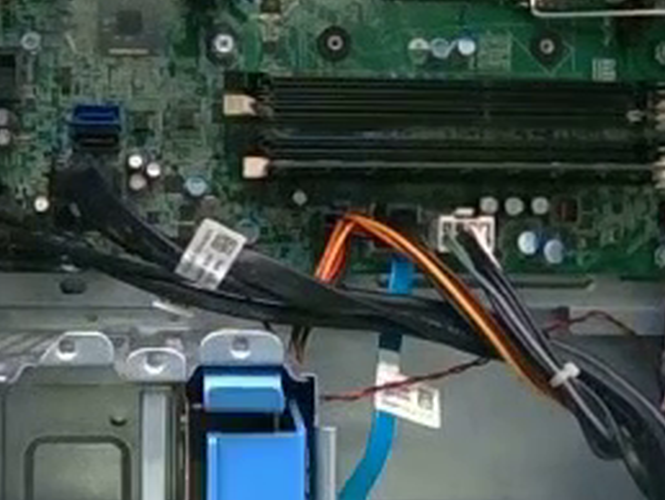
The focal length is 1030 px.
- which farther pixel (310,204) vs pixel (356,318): pixel (310,204)
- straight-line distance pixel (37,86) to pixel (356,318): 5.4 inches
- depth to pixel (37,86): 13.5 inches
